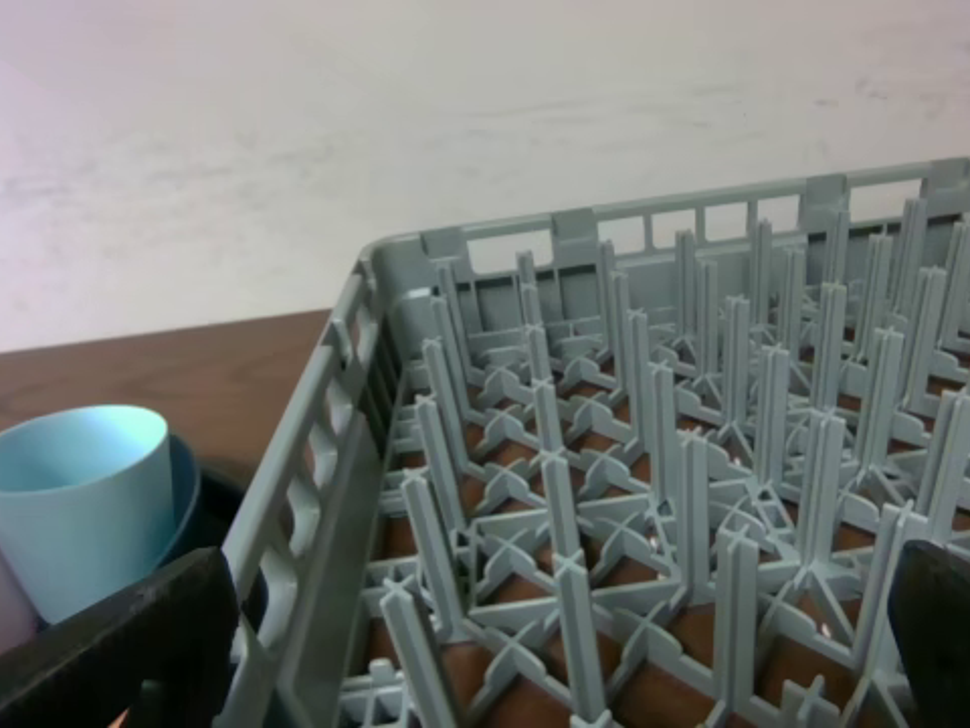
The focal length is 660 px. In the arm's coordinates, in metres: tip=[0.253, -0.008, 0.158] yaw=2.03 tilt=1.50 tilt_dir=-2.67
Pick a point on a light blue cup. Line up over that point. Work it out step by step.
Light blue cup: at (59, 496)
Spot straight below the gripper: below the picture
Error right in the picture ≈ -0.207 m
Error up in the picture ≈ 0.129 m
Picture right, in the arm's axes = (cos(yaw), sin(yaw)) = (cos(2.03), sin(2.03)) = (-0.443, 0.896)
Picture up, in the arm's axes = (-sin(yaw), cos(yaw)) = (-0.896, -0.443)
Move = error right × picture right + error up × picture up = -0.207 × (-0.443, 0.896) + 0.129 × (-0.896, -0.443) = (-0.024, -0.243) m
Target = tip + move = (0.253, -0.008) + (-0.024, -0.243) = (0.229, -0.251) m
Distance to move = √((-0.024)² + (-0.243)²) = 0.244 m
Lined up before moving (within 0.02 m)? 0.244 ≥ 0.02, so no
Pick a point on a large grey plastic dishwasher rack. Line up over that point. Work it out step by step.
Large grey plastic dishwasher rack: at (781, 397)
Spot straight below the gripper: below the picture
Error right in the picture ≈ 0.093 m
Error up in the picture ≈ 0.205 m
Picture right, in the arm's axes = (cos(yaw), sin(yaw)) = (cos(2.03), sin(2.03)) = (-0.443, 0.896)
Picture up, in the arm's axes = (-sin(yaw), cos(yaw)) = (-0.896, -0.443)
Move = error right × picture right + error up × picture up = 0.093 × (-0.443, 0.896) + 0.205 × (-0.896, -0.443) = (-0.225, -0.007) m
Target = tip + move = (0.253, -0.008) + (-0.225, -0.007) = (0.028, -0.015) m
Distance to move = √((-0.225)² + (-0.007)²) = 0.225 m
Lined up before moving (within 0.02 m)? 0.225 ≥ 0.02, so no
